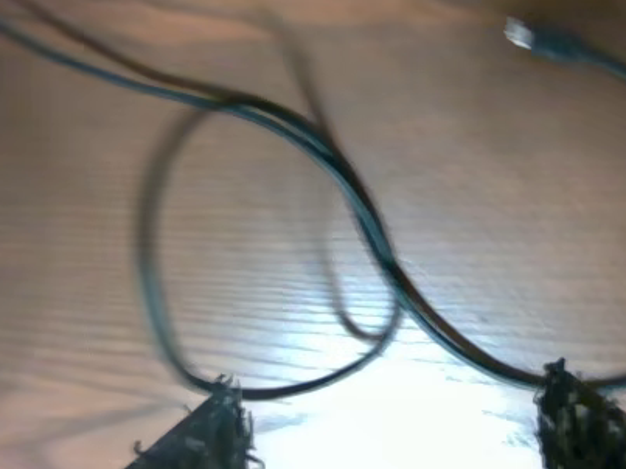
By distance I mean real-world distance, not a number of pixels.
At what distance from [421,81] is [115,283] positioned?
7.20 inches

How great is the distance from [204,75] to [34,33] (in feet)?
0.303

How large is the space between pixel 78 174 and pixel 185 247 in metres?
0.067

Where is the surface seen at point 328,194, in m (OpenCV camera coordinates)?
(0.008, -0.018, 0.232)

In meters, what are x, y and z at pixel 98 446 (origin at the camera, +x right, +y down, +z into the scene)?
(-0.117, 0.117, 0.292)

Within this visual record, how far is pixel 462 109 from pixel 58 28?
0.652 feet

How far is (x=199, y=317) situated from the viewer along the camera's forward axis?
261 millimetres

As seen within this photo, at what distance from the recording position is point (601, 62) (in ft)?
0.621

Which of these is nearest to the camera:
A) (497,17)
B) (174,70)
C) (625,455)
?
(625,455)

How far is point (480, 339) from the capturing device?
8.63 inches

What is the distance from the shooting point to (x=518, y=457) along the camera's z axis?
0.221 meters

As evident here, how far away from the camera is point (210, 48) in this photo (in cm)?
24.0

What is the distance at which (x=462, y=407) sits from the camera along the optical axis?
22.6 cm

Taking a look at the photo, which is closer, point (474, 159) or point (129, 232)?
point (474, 159)

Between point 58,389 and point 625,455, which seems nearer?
point 625,455

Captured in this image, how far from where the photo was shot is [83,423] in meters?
0.292

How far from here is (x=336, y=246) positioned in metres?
0.234

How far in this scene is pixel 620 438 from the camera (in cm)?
6.4

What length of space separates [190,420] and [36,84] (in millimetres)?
243

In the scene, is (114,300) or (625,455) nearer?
(625,455)

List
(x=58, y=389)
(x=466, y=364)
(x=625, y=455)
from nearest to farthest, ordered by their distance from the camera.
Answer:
(x=625, y=455) → (x=466, y=364) → (x=58, y=389)

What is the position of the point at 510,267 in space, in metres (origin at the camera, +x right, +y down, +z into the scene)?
(0.086, 0.015, 0.211)

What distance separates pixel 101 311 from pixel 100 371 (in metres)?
0.034
